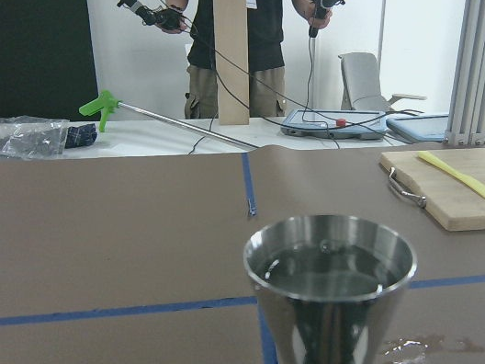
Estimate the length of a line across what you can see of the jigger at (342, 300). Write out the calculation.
Physical size ≈ 5.2 cm
Edge pixels: (257, 300), (399, 300)
Apparent size = 399 - 257 = 142 px
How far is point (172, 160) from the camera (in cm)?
69.9
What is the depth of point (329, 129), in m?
1.168
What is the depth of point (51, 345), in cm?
31.1
